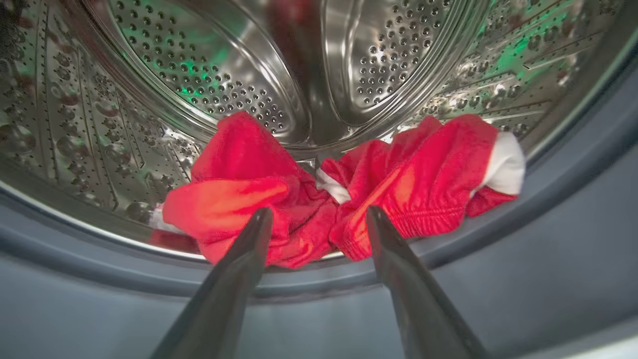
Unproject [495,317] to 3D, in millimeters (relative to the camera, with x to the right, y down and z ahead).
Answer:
(90, 65, 121)

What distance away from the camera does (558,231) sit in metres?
0.121

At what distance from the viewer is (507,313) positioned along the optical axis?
0.119 m

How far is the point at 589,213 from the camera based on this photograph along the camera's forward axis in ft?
0.373

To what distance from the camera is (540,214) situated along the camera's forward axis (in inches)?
5.06

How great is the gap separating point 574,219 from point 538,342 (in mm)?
64

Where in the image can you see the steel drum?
[199,64]

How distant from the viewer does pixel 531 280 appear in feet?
0.392

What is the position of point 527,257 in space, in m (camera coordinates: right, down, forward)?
(0.110, 0.035, 0.125)

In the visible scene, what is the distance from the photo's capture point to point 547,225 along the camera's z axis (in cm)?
12.6

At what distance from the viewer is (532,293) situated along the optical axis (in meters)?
0.117

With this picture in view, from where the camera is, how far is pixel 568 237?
0.117 meters
